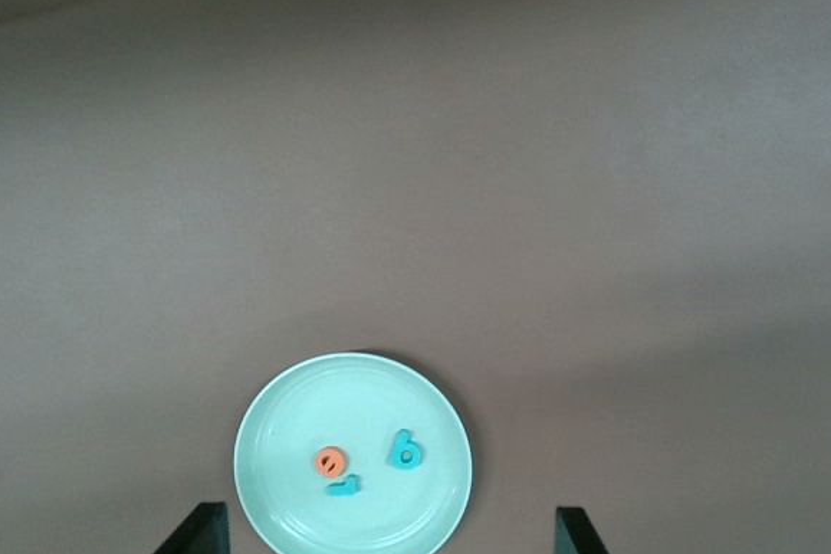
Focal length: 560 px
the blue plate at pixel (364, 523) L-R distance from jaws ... left by 4.7 cm
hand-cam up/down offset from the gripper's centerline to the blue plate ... down by 16.0 cm
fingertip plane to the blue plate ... 31.1 cm
